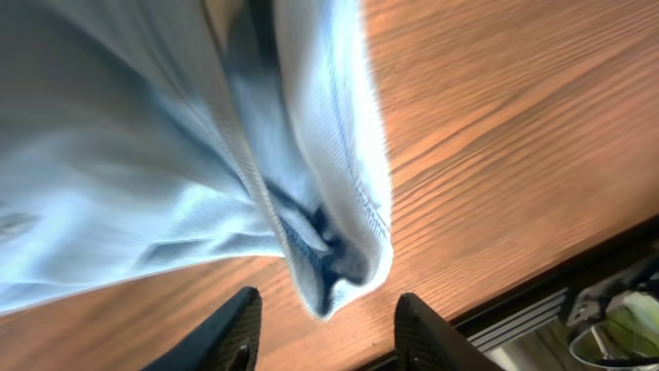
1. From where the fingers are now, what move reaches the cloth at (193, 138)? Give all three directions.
5.0 centimeters to the left; 3.4 centimeters up; 4.7 centimeters forward.
